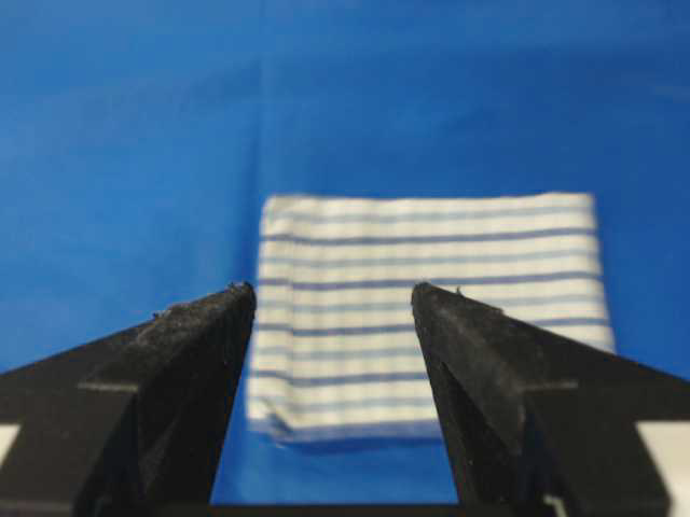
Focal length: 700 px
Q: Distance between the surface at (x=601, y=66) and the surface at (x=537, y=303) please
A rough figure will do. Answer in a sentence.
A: A straight line from the surface at (x=601, y=66) to the surface at (x=537, y=303) would be 0.19 meters long.
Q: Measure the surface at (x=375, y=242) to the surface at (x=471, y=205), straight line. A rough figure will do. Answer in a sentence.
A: The surface at (x=375, y=242) and the surface at (x=471, y=205) sit about 0.06 meters from each other.
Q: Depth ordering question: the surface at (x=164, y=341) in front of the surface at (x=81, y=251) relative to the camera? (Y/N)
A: Y
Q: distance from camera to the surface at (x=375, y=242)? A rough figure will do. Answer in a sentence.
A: The distance between the lens and the surface at (x=375, y=242) is 0.41 meters.
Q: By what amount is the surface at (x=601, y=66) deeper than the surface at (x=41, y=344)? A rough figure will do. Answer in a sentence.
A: Relative to the camera, the surface at (x=601, y=66) is deeper than the surface at (x=41, y=344) by 0.07 meters.
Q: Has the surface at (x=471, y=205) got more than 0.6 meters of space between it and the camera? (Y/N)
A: N
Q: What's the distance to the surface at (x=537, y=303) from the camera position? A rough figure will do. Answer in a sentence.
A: Seen from the camera, the surface at (x=537, y=303) lies at a depth of 0.39 meters.
